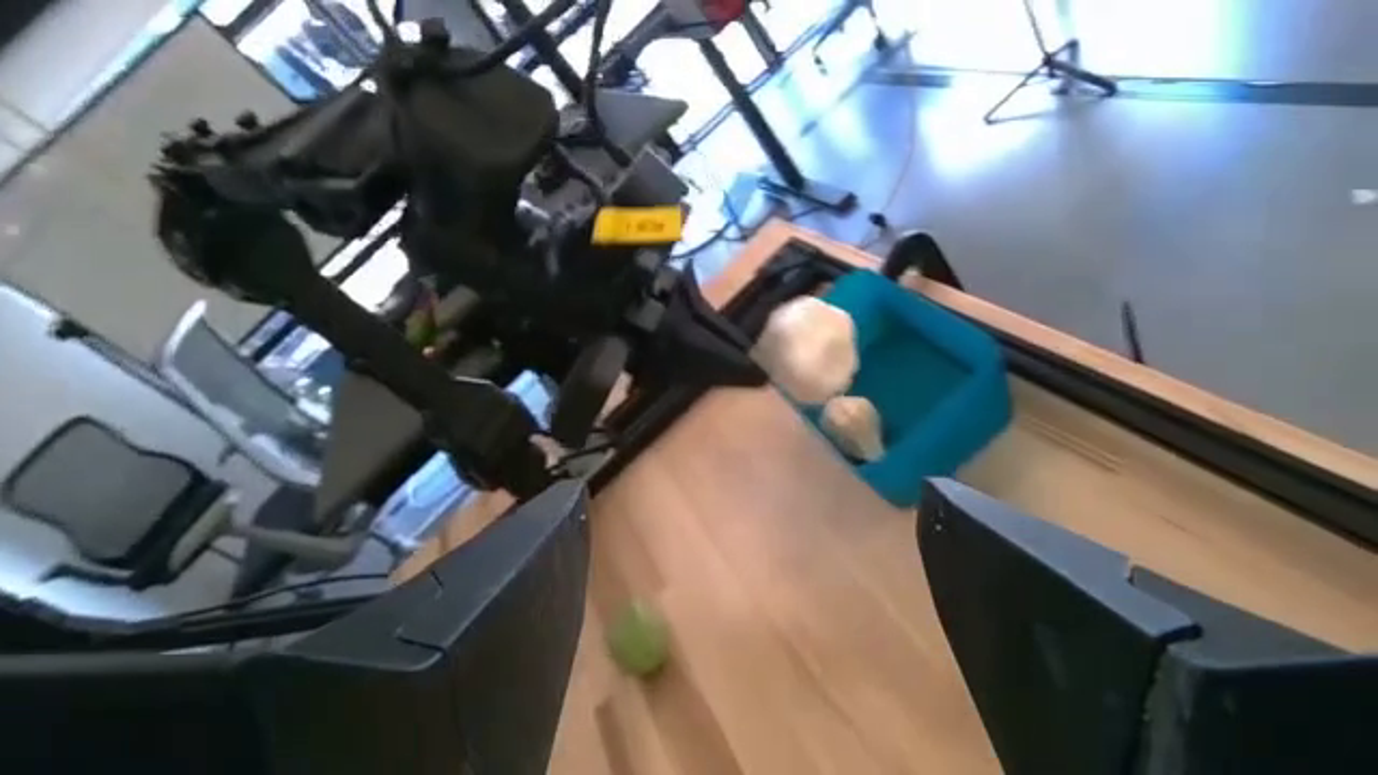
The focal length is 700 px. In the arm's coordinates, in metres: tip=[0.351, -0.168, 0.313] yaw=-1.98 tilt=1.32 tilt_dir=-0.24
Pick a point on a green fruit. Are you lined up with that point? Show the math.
Green fruit: pixel (638, 633)
Spot straight below the gripper: below the picture
Gap right in the picture ~ -0.263 m
Gap up in the picture ~ 0.222 m
Picture right, in the arm's axes = (cos(yaw), sin(yaw)) = (cos(-1.98), sin(-1.98)) = (-0.398, -0.917)
Picture up, in the arm's axes = (-sin(yaw), cos(yaw)) = (0.917, -0.398)
Move = gap right * picture right + gap up * picture up = -0.263 * (-0.398, -0.917) + 0.222 * (0.917, -0.398) = (0.308, 0.153) m
New position = tip + move = (0.351, -0.168) + (0.308, 0.153) = (0.659, -0.015) m
Length of the move = sqrt(0.308**2 + 0.153**2) = 0.344 m
Lined up (within 0.02 m)? 0.344 >= 0.02, so no
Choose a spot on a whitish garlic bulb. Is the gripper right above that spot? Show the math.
Whitish garlic bulb: pixel (849, 420)
Spot straight below the gripper: below the picture
Gap right in the picture ~ -0.063 m
Gap up in the picture ~ 0.319 m
Picture right, in the arm's axes = (cos(yaw), sin(yaw)) = (cos(-1.98), sin(-1.98)) = (-0.398, -0.917)
Picture up, in the arm's axes = (-sin(yaw), cos(yaw)) = (0.917, -0.398)
Move = gap right * picture right + gap up * picture up = -0.063 * (-0.398, -0.917) + 0.319 * (0.917, -0.398) = (0.318, -0.069) m
New position = tip + move = (0.351, -0.168) + (0.318, -0.069) = (0.669, -0.237) m
Length of the move = sqrt(0.318**2 + (-0.069)**2) = 0.325 m
Lined up (within 0.02 m)? 0.325 >= 0.02, so no
